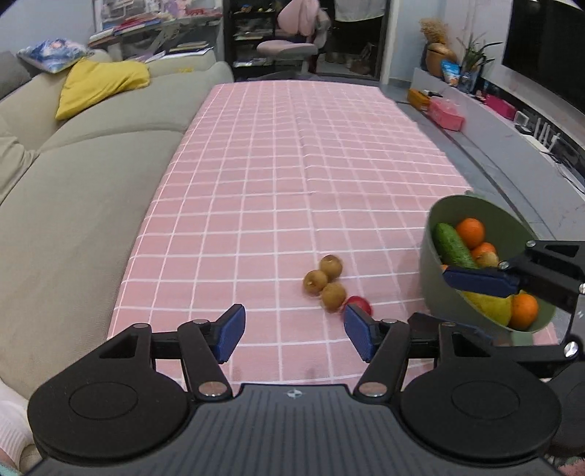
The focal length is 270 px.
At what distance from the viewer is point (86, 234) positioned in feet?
1.107

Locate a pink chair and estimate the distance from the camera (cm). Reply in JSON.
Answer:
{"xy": [284, 47], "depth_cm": 166.6}

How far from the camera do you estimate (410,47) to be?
6.893ft

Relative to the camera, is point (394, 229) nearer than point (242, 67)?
Yes

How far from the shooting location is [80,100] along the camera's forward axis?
72.5cm

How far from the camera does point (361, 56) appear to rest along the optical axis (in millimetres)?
2939

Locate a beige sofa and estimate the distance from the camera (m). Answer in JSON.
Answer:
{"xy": [73, 165], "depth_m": 0.474}

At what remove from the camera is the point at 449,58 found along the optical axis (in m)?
1.672

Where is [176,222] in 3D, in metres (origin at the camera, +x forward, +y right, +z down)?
(0.361, -0.166, -0.030)

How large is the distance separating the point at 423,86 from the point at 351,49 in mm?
1513

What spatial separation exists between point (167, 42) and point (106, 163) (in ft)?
4.877

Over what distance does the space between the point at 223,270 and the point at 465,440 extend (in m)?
0.298

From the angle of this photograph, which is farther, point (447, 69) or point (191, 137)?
point (447, 69)

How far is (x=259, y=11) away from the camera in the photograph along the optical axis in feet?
5.716

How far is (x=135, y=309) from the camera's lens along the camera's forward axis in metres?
0.266

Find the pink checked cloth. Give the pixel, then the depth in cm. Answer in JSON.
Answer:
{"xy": [293, 165], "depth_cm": 46.3}

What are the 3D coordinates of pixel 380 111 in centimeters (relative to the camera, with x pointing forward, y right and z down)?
(69.6, 25.3, -38.4)

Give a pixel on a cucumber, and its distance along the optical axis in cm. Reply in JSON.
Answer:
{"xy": [452, 245], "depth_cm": 28.4}

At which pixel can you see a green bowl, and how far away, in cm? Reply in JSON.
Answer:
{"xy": [431, 256], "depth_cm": 23.3}

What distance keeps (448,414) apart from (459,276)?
5.92 inches

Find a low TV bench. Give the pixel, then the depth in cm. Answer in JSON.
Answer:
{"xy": [512, 121], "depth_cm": 131.4}

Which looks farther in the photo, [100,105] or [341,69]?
[341,69]

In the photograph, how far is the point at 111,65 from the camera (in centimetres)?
84.8
